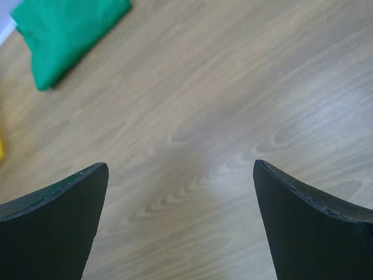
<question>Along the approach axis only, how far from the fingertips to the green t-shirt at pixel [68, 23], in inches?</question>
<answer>Roughly 13.3 in</answer>
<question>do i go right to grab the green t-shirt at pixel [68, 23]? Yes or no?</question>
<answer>No</answer>
